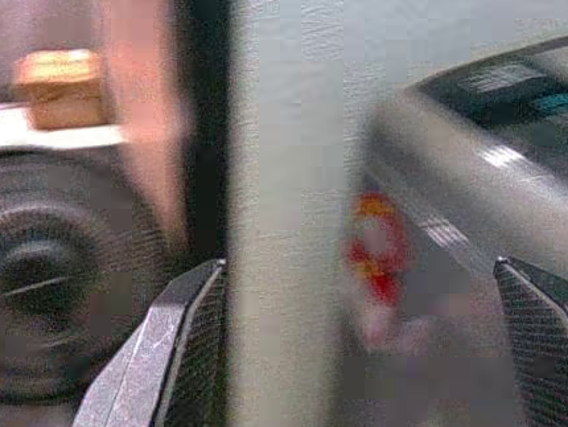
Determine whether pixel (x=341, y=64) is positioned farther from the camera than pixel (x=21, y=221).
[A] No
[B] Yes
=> A
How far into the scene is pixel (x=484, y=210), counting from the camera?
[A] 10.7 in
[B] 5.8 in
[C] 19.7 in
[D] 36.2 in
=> A
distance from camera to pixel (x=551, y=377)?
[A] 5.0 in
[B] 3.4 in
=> B
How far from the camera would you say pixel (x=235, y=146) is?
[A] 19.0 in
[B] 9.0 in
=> A
